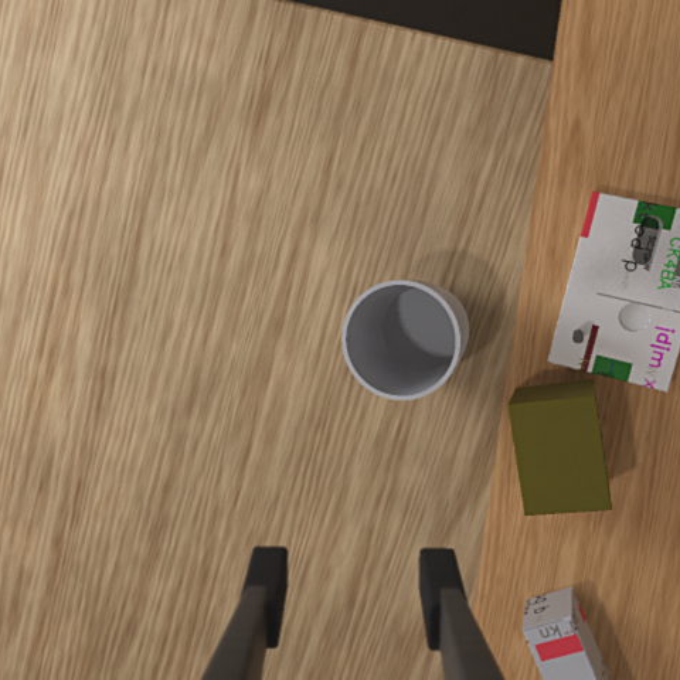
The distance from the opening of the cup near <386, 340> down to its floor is 60 millimetres.
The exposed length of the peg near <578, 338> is 19 millimetres.
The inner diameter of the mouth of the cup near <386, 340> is 53 millimetres.
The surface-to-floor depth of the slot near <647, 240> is 16 millimetres.
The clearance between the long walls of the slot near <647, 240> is 10 millimetres.
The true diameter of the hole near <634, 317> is 15 millimetres.
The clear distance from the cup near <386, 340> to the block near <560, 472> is 30 millimetres.
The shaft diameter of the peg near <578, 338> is 5 millimetres.
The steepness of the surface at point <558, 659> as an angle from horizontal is 0 degrees.
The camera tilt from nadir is 18 degrees.
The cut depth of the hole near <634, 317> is 3 millimetres.
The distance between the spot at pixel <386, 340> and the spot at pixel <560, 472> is 120 millimetres.
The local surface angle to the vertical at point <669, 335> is 90 degrees.
